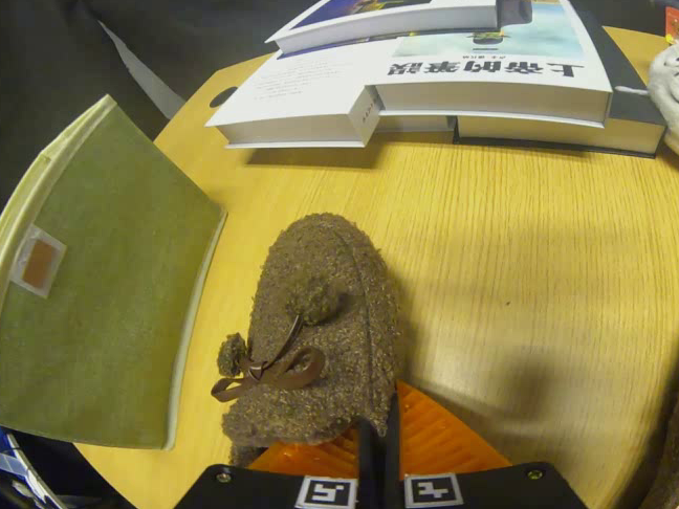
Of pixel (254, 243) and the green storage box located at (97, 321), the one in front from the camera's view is the green storage box located at (97, 321).
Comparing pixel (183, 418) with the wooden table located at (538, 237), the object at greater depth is pixel (183, 418).
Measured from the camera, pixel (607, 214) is 172 mm away.
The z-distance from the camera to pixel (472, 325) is 183 mm.
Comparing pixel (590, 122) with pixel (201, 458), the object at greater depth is pixel (201, 458).
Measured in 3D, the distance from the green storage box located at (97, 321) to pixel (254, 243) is 149 mm.
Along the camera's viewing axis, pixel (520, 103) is 175 mm out.
